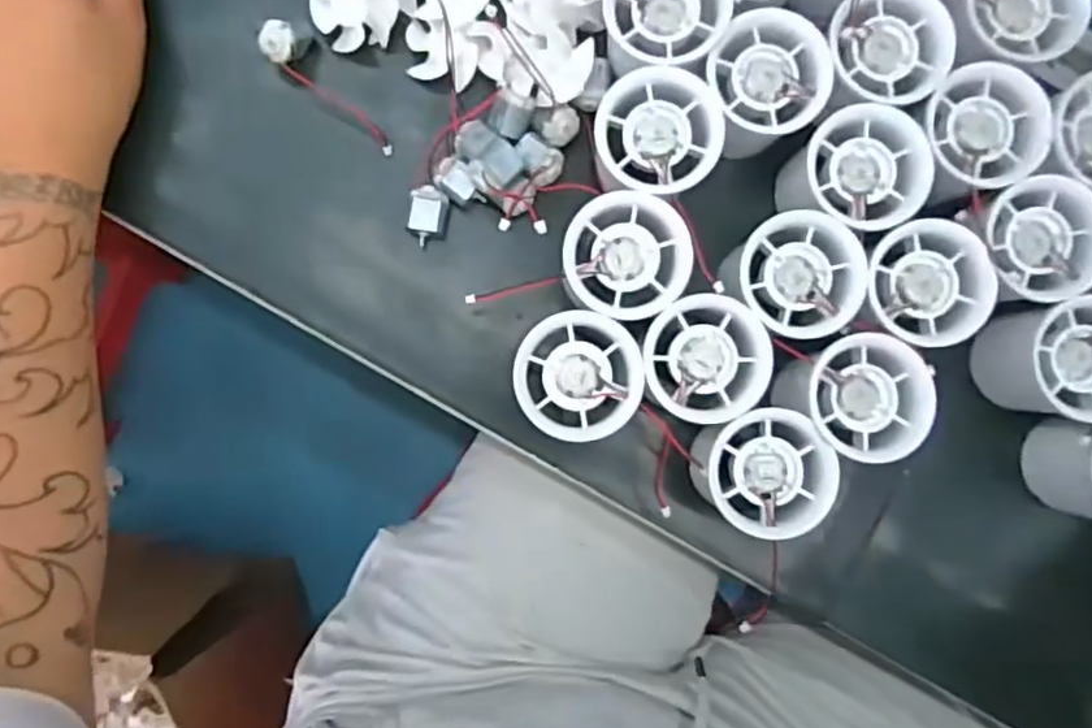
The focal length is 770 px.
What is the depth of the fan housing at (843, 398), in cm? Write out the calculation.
Edge pixels: (770, 398), (937, 398)
Real size ≈ 7.9 cm
Size in pixels = 937 - 770 = 167 px
Distance from the camera = focal length · real size / size in pixels = 770 · 7.9 / 167 = 36.4 cm
